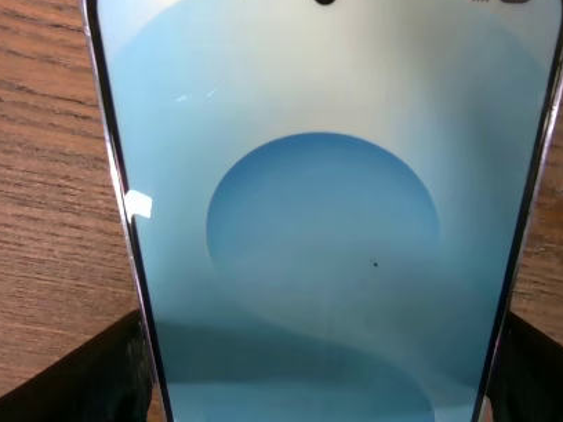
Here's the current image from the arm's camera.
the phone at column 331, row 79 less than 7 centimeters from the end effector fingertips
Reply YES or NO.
YES

